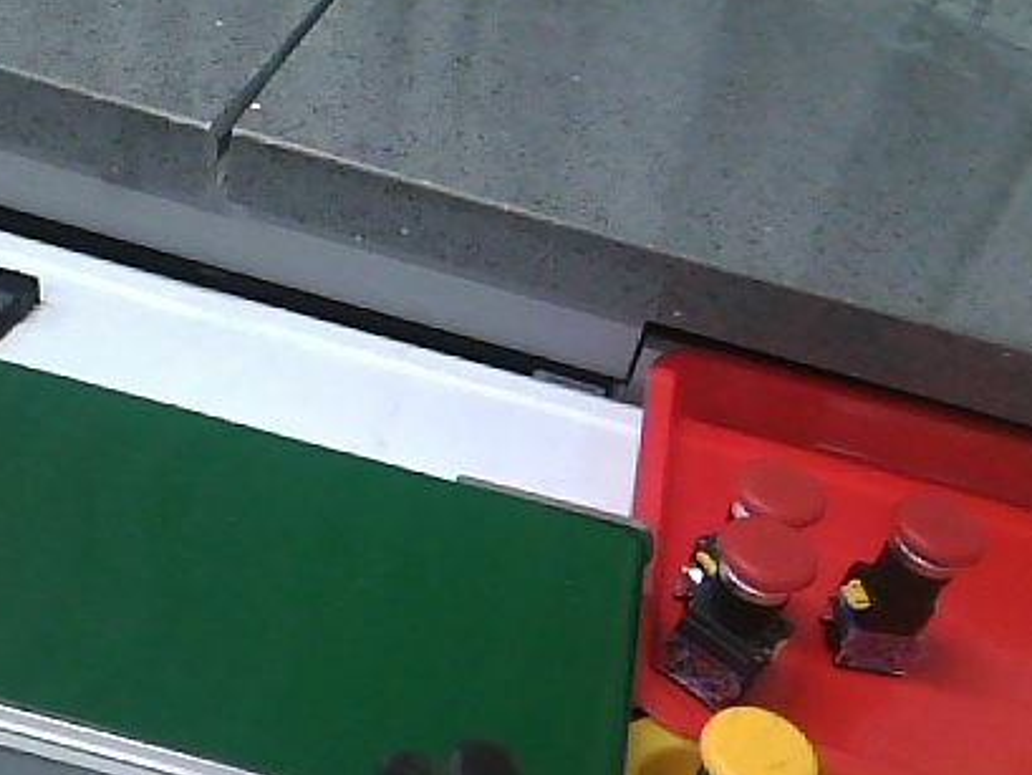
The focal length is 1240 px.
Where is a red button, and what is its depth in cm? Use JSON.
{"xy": [778, 488], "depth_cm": 49.3}
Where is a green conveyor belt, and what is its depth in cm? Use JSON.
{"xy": [278, 607], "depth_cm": 41.4}
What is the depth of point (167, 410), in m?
0.474
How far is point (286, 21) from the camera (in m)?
0.687
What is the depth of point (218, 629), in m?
0.402
